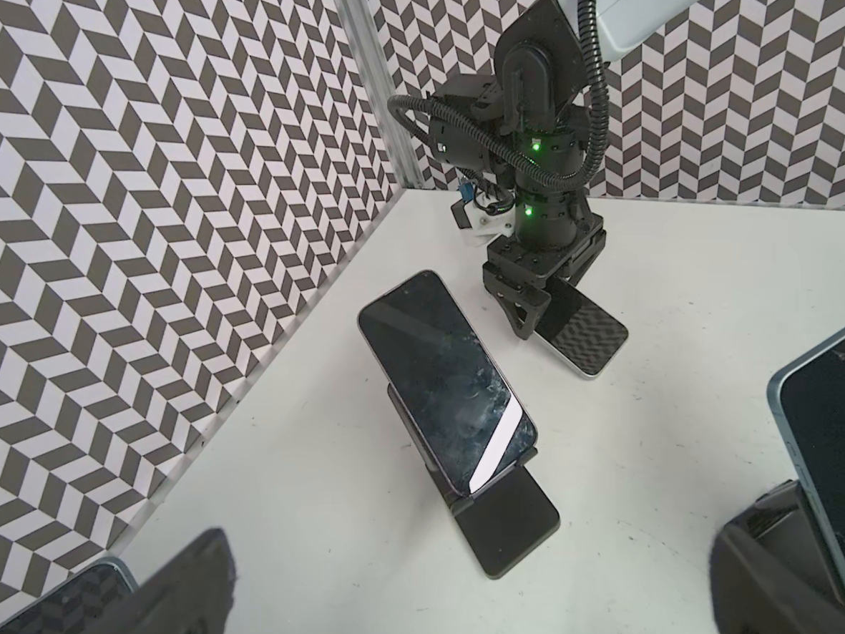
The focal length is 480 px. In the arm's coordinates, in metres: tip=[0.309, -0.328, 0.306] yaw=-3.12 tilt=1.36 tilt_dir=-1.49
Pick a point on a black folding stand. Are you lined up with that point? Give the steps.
Black folding stand: at (507, 515)
Where the gripper would land if lowered vertically: below the image
Error right in the image ~ -0.031 m
Error up in the image ~ 0.137 m
Image right, in the arm's axes = (cos(yaw), sin(yaw)) = (cos(-3.12), sin(-3.12)) = (-1.000, -0.022)
Image up, in the arm's axes = (-sin(yaw), cos(yaw)) = (0.022, -1.000)
Move = error right * image right + error up * image up = -0.031 * (-1.000, -0.022) + 0.137 * (0.022, -1.000) = (0.034, -0.136) m
Goal = tip + move = (0.309, -0.328) + (0.034, -0.136) = (0.343, -0.464) m
Distance to move = sqrt(0.034**2 + (-0.136)**2) = 0.140 m
Lined up (within 0.02 m)? 0.140 >= 0.02, so no
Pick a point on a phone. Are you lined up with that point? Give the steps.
Phone: at (450, 387)
Where the gripper would land if lowered vertically: below the image
Error right in the image ~ -0.046 m
Error up in the image ~ 0.172 m
Image right, in the arm's axes = (cos(yaw), sin(yaw)) = (cos(-3.12), sin(-3.12)) = (-1.000, -0.022)
Image up, in the arm's axes = (-sin(yaw), cos(yaw)) = (0.022, -1.000)
Move = error right * image right + error up * image up = -0.046 * (-1.000, -0.022) + 0.172 * (0.022, -1.000) = (0.050, -0.171) m
Goal = tip + move = (0.309, -0.328) + (0.050, -0.171) = (0.359, -0.499) m
Distance to move = sqrt(0.050**2 + (-0.171)**2) = 0.178 m
Lined up (within 0.02 m)? 0.178 >= 0.02, so no
